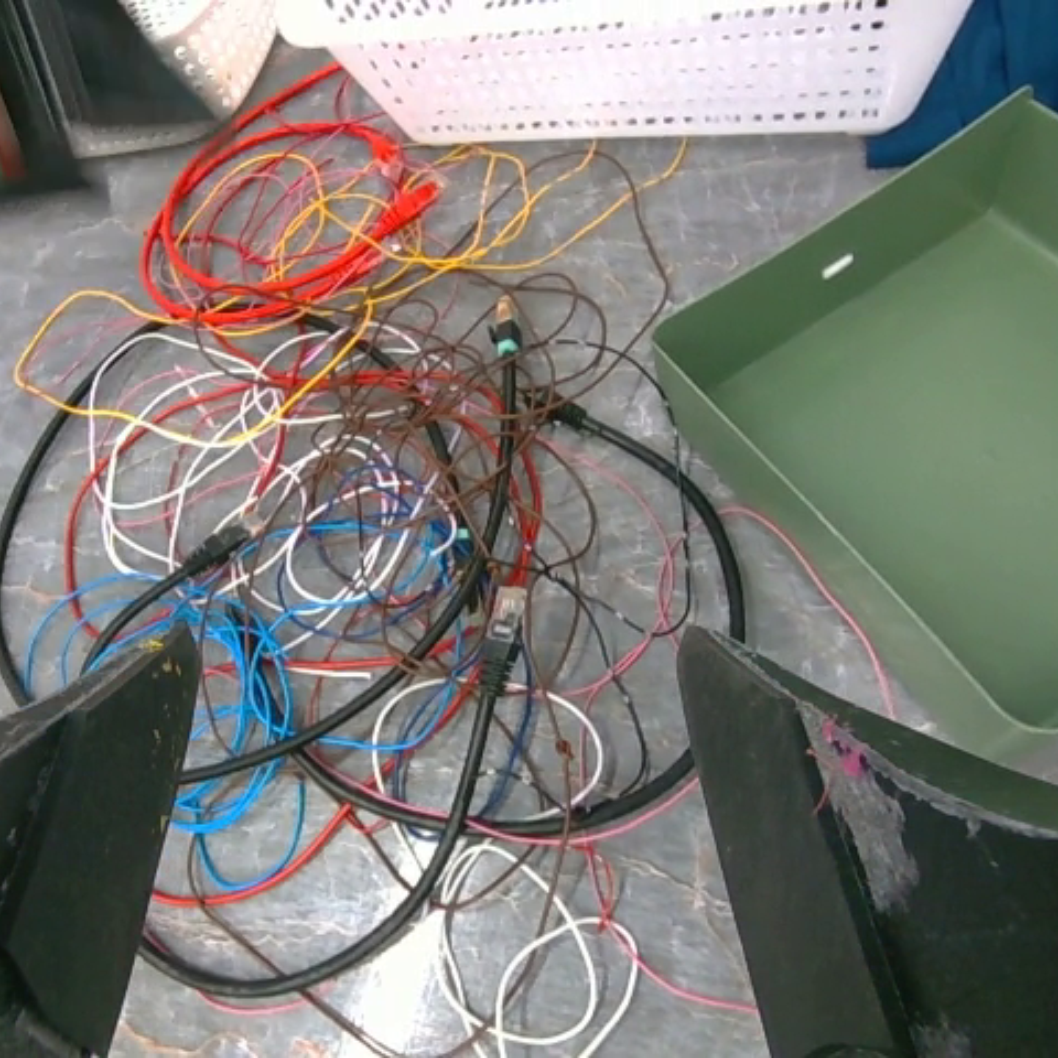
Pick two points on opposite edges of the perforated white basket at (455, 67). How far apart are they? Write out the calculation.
True size ~ 28.5 cm
Edges: (349, 71), (933, 71)
Apparent size = 933 - 349 = 584 px
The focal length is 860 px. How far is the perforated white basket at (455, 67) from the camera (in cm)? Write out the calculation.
Depth = focal length * true size / apparent size = 860 * 28.5 / 584 = 42.0 cm
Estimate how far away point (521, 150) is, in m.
0.502
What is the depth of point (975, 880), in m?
0.067
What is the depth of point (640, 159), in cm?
47.2
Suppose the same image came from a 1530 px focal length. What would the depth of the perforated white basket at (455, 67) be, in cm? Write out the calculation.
Depth = focal length * true size / apparent size = 1530 * 28.5 / 584 = 74.7 cm
